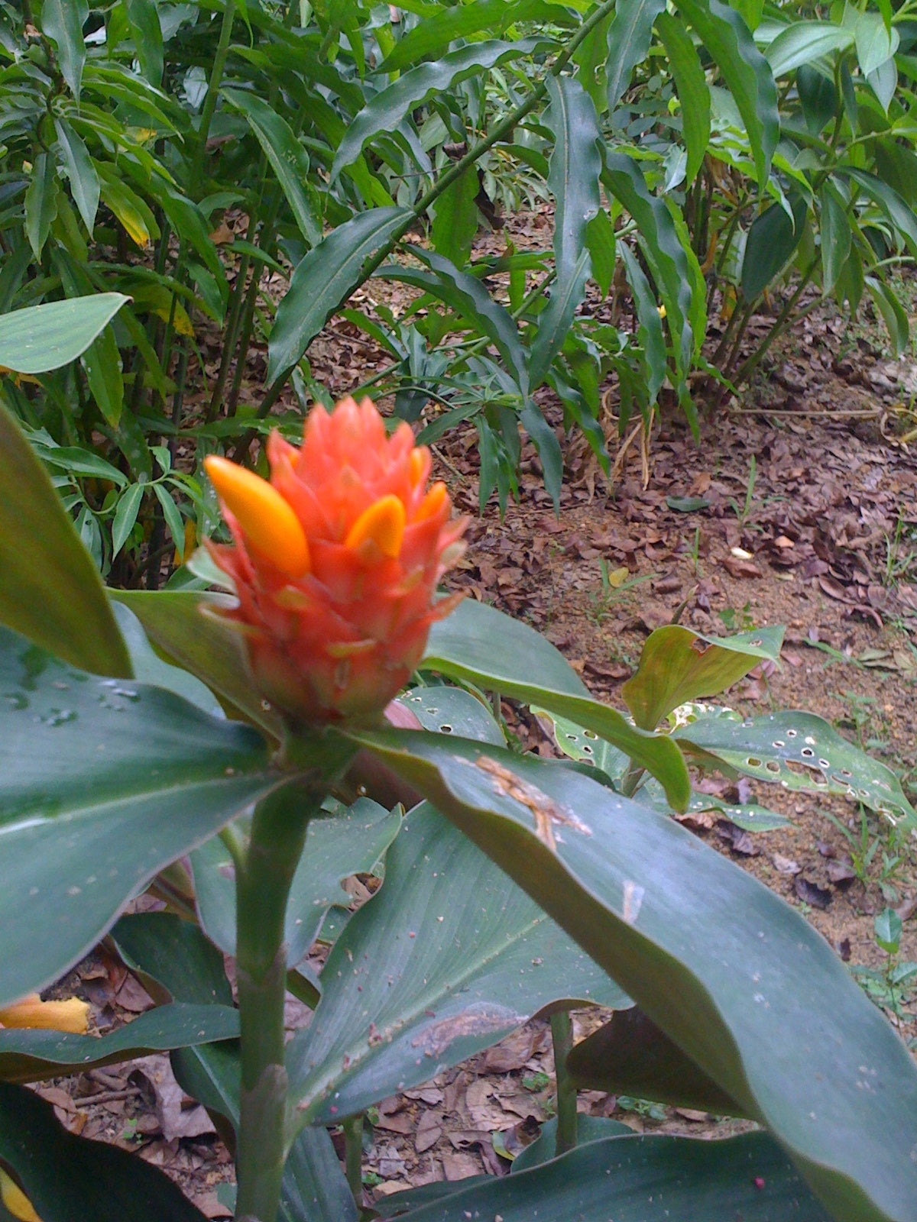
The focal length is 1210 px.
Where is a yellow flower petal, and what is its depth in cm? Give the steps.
Position in the image: (262, 516)
Edges: (212, 455), (307, 571)
Size in pixels = sqrt((307 - 212)^2 + (571 - 455)^2) = 150 px
Real size ≈ 4.0 cm
Depth = focal length * real size / size in pixels = 1210 * 4.0 / 150 = 32.3 cm
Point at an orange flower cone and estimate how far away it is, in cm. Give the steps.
Position in the image: (336, 562)
Edges: (327, 721), (346, 399)
Size in pixels = sqrt((346 - 327)^2 + (721 - 399)^2) = 323 px
Real size ≈ 8.9 cm
Depth = focal length * real size / size in pixels = 1210 * 8.9 / 323 = 33.3 cm
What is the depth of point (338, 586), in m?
0.331
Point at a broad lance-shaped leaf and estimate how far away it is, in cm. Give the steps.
Position in the image: (431, 974)
Edges: (291, 1099), (523, 893)
Size in pixels = sqrt((523 - 291)^2 + (1099 - 893)^2) = 310 px
Real size ≈ 13.9 cm
Depth = focal length * real size / size in pixels = 1210 * 13.9 / 310 = 54.3 cm
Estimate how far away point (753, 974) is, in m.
0.343
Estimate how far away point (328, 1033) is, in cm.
50.5
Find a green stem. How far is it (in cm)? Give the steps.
Position in the image: (564, 1081)
Edges: (562, 1010), (565, 1152)
Size in pixels = sqrt((565 - 562)^2 + (1152 - 1010)^2) = 142 px
Real size ≈ 7.0 cm
Depth = focal length * real size / size in pixels = 1210 * 7.0 / 142 = 59.6 cm
